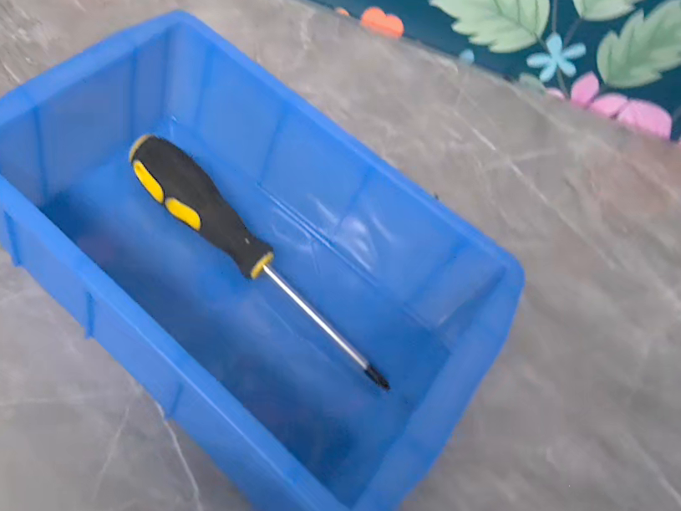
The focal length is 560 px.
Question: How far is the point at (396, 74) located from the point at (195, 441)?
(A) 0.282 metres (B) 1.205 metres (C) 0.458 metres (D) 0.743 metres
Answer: A

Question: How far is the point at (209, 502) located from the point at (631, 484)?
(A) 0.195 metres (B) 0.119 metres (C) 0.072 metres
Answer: A

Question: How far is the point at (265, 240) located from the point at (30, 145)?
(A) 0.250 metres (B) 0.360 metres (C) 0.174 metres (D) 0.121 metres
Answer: D

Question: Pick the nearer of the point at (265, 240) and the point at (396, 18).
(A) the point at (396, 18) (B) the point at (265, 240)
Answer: B

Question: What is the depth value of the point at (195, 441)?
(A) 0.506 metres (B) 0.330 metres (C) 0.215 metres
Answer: C

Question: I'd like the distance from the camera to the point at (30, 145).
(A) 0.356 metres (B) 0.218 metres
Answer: B

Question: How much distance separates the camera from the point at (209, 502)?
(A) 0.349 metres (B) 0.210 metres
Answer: B

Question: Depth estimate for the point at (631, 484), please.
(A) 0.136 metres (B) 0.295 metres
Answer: B

